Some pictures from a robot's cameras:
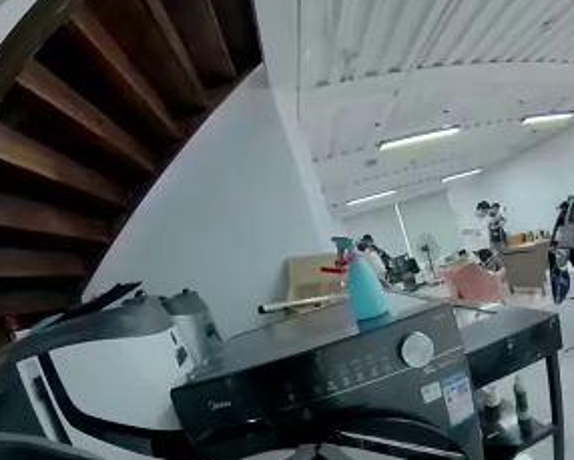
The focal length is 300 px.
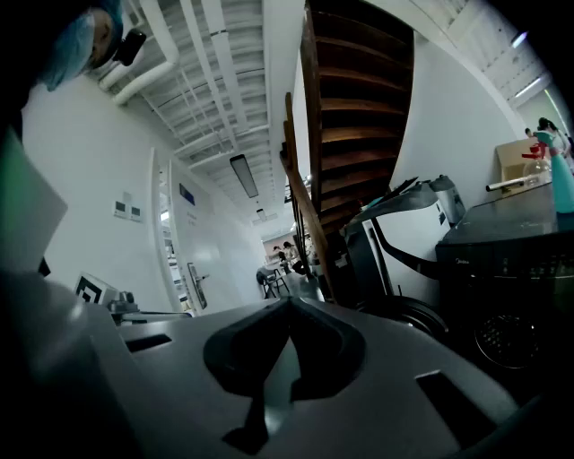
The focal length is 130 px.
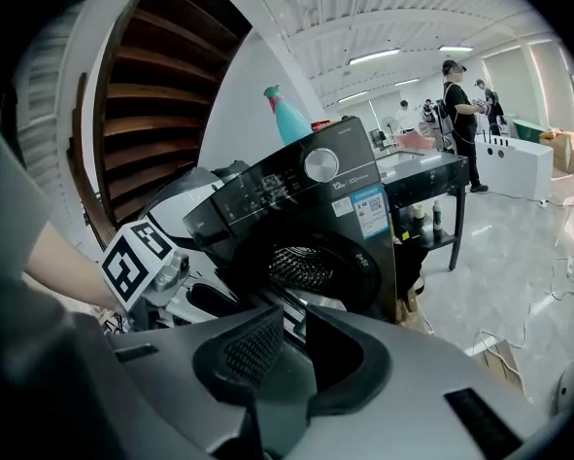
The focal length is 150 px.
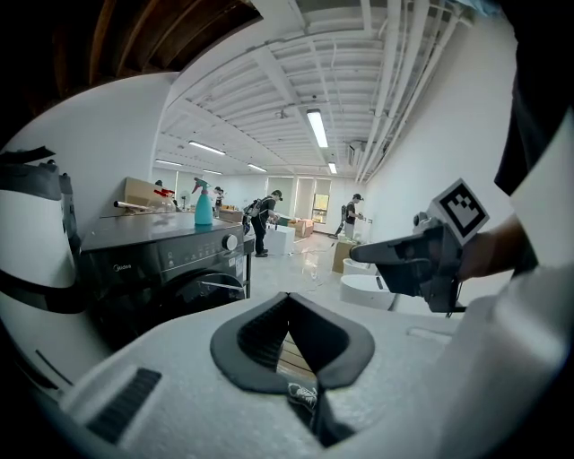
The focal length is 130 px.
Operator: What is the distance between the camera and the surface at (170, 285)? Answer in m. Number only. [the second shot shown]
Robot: 0.7
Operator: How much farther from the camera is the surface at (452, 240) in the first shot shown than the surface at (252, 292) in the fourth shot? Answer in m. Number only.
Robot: 3.7
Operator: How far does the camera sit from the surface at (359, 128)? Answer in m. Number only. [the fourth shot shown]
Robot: 2.1
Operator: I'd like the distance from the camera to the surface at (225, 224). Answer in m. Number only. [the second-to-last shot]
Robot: 0.4
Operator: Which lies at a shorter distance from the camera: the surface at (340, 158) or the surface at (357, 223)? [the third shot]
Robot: surface at (340, 158)
